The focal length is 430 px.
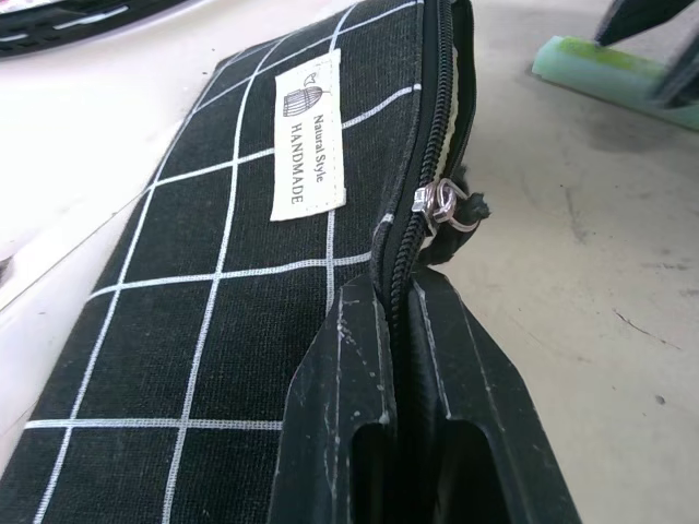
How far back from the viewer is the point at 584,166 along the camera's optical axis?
0.184m

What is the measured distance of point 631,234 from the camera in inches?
6.28

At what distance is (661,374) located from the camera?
12.9 centimetres

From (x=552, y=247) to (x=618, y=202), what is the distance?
0.036 metres

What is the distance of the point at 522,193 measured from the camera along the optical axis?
0.180m

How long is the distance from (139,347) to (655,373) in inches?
6.18

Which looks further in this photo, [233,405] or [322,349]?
[233,405]

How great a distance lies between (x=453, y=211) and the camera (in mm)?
88

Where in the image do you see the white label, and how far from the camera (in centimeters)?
[307,135], 13.8 centimeters

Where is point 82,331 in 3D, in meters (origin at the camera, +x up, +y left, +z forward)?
(-0.024, 0.093, 0.148)

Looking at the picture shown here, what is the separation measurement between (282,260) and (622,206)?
13.6cm

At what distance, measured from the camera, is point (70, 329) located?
15.2cm

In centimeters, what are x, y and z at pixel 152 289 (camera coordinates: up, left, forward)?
(-0.9, 6.5, 14.2)

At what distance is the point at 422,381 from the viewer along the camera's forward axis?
0.210 ft

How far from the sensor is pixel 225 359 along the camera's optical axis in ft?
0.364

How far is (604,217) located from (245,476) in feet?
0.511

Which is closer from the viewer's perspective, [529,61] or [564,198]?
[564,198]

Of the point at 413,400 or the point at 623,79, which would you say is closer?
the point at 413,400
